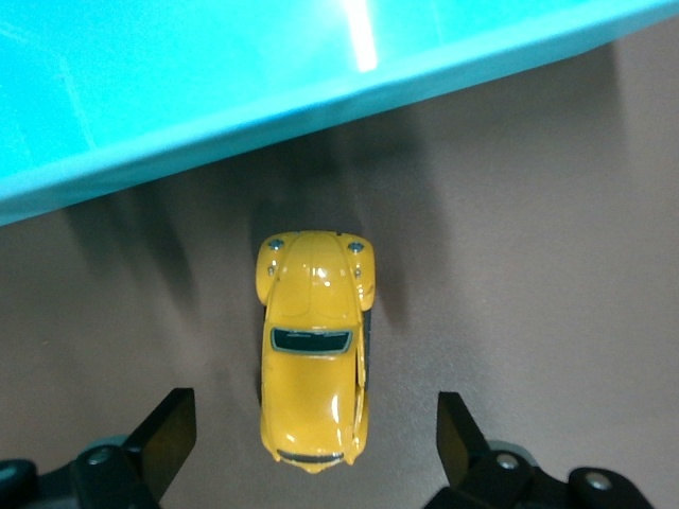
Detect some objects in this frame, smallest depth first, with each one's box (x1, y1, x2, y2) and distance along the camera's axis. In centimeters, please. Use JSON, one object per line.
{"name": "yellow toy car", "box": [256, 231, 376, 473], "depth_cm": 15.6}
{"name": "turquoise plastic bin", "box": [0, 0, 679, 225], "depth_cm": 16.7}

